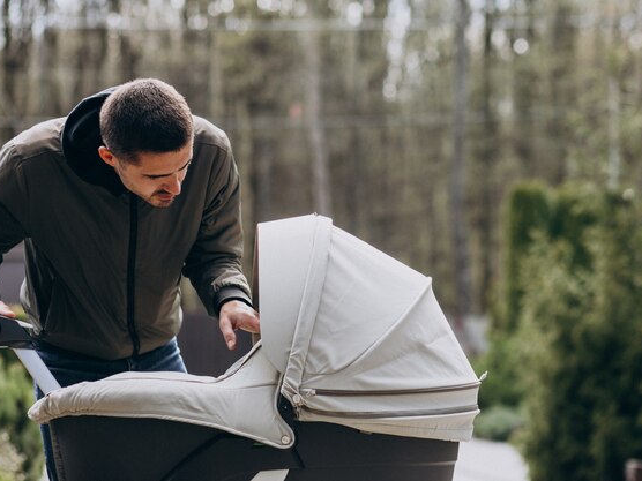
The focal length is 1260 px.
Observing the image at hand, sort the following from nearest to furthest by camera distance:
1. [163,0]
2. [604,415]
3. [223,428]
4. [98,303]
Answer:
1. [223,428]
2. [98,303]
3. [604,415]
4. [163,0]

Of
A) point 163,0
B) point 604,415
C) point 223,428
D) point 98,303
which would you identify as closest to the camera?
point 223,428

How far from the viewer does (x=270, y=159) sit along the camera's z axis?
101ft

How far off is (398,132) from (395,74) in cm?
160

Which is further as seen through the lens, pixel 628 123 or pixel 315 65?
pixel 315 65

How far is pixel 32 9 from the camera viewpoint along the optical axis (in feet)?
75.3

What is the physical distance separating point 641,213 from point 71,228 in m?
6.12

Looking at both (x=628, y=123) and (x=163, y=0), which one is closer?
(x=628, y=123)

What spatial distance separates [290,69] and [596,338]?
22.6m

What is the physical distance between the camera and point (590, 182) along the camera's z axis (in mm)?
8901

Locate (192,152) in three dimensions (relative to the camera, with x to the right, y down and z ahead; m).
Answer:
(-0.30, -0.21, 2.95)

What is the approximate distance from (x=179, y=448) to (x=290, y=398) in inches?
10.1

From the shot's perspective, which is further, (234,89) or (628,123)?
(234,89)

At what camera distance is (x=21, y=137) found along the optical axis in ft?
10.0

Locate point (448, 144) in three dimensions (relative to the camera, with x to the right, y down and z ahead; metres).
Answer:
(3.30, -2.48, 32.63)

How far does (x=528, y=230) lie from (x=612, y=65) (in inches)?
277

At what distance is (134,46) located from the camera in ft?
84.3

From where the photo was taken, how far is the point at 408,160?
3227cm

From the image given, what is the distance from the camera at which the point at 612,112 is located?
13.4 m

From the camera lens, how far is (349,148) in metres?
31.1

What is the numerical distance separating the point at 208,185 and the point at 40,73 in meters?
21.4

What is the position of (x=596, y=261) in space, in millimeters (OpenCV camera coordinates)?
(1868, 141, 8557)

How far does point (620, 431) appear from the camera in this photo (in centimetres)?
795
